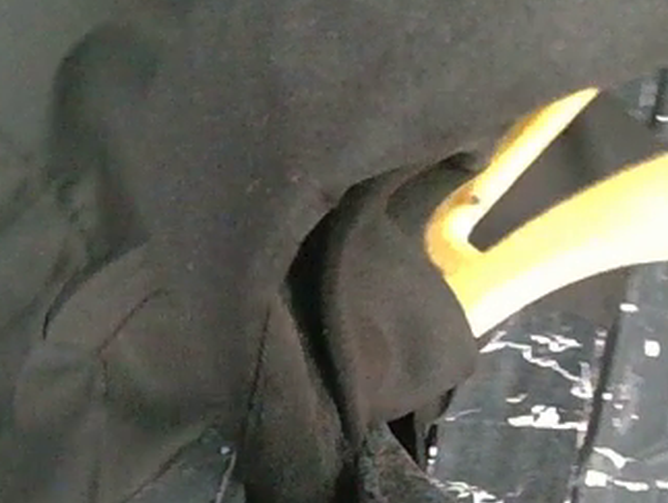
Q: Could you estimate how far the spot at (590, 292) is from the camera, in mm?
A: roughly 420mm
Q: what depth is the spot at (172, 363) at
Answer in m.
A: roughly 0.292m
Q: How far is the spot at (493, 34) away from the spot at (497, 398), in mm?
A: roughly 286mm
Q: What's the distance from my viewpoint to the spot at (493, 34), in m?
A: roughly 0.152m
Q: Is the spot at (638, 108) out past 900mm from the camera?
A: no
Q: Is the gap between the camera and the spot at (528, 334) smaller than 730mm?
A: yes
